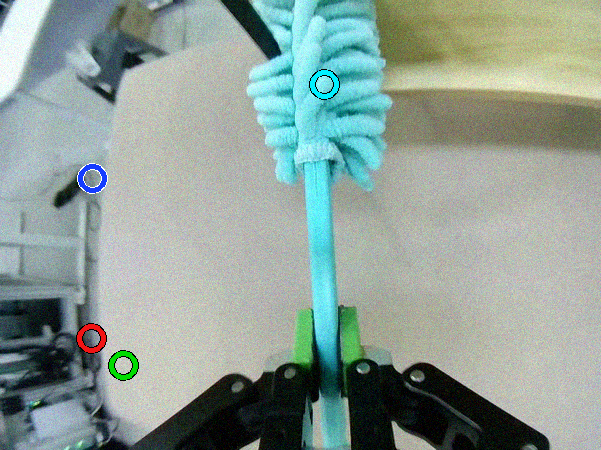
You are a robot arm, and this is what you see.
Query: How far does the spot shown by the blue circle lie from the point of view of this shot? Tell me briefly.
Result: Maybe 173.7 cm.
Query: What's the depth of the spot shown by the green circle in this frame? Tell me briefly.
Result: It's roughly 46.2 cm from the lens.
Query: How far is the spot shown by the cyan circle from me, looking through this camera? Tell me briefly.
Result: It's roughly 11.9 cm from the lens.
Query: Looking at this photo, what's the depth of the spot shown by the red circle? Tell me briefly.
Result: It's roughly 162.7 cm from the lens.
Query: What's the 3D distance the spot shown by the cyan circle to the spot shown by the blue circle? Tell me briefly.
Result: Somewhere around 207.2 cm.
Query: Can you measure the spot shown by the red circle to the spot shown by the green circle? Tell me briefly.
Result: 155.2 cm
